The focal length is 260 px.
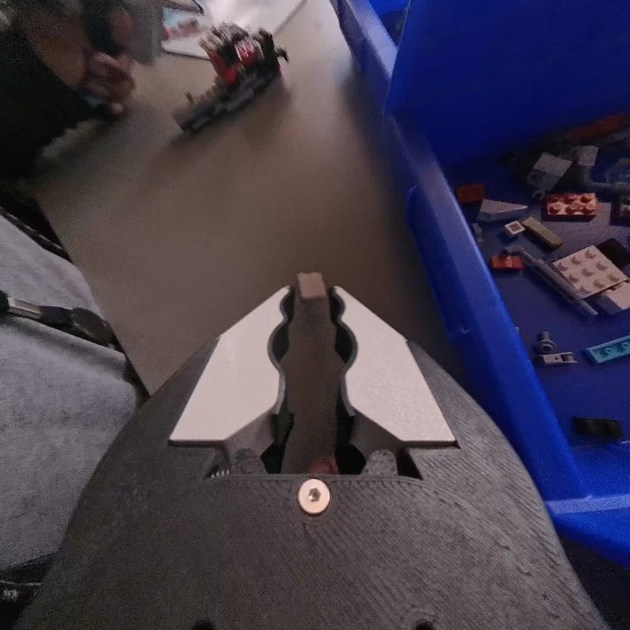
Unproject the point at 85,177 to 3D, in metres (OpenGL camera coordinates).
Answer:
(-0.247, 0.149, -0.285)

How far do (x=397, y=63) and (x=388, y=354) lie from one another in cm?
15.1

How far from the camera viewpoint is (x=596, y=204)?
0.15m

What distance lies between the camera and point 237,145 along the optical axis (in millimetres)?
252

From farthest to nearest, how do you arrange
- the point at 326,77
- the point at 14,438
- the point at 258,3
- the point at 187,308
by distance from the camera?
the point at 258,3, the point at 326,77, the point at 187,308, the point at 14,438

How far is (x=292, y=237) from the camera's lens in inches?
7.93

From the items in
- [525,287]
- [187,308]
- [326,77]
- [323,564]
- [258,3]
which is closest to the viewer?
[323,564]

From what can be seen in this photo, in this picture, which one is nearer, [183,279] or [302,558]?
[302,558]

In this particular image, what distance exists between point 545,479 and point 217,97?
1.182ft

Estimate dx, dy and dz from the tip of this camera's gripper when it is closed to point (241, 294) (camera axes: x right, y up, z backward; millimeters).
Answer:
(-52, 1, -40)

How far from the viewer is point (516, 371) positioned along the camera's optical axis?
95 millimetres

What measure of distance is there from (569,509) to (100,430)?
22.1 centimetres

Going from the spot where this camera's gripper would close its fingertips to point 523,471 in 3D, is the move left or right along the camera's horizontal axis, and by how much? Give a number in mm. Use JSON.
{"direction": "right", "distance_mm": 48}

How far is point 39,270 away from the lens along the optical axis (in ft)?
0.58

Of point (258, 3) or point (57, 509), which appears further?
point (258, 3)

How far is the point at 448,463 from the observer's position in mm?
61

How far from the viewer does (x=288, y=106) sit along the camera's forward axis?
25.7 cm

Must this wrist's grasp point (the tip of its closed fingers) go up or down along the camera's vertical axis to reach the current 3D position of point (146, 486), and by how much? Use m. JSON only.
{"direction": "down", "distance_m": 0.050}

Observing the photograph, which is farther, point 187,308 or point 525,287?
point 187,308

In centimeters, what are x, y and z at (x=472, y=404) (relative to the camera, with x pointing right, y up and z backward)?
(4.4, -2.5, -7.4)

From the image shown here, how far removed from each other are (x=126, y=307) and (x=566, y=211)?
0.31 meters

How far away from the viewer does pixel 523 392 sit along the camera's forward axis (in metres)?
0.09

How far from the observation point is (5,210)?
0.24 meters

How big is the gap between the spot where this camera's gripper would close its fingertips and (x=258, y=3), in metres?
0.43

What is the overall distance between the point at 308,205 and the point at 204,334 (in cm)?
12.6

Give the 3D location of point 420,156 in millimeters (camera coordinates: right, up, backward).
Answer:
(55, 82, -137)

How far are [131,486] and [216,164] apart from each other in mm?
269
